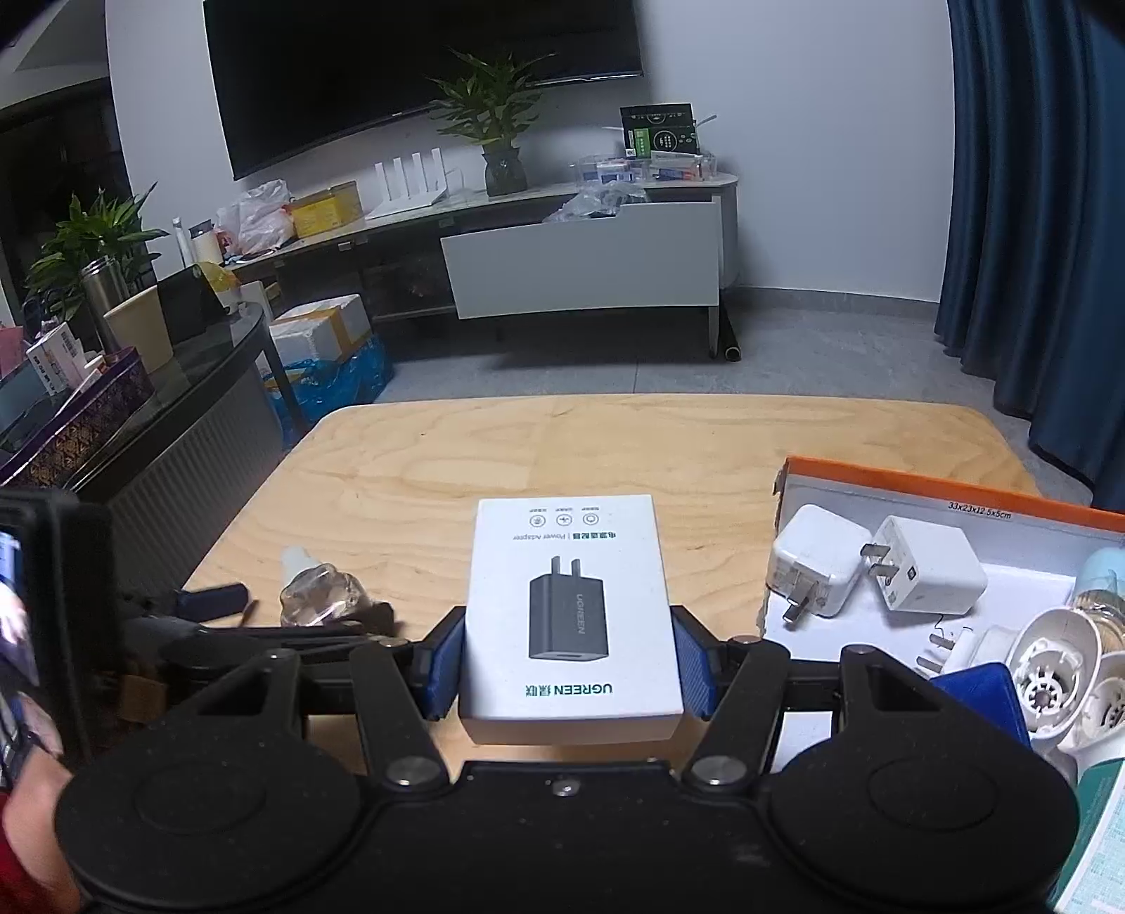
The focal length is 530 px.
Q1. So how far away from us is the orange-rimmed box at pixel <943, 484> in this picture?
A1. 210 millimeters

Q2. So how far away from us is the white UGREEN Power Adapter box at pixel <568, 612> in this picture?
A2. 130 millimeters

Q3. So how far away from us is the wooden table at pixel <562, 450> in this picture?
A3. 361 millimeters

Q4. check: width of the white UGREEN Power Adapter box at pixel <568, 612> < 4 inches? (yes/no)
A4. Yes

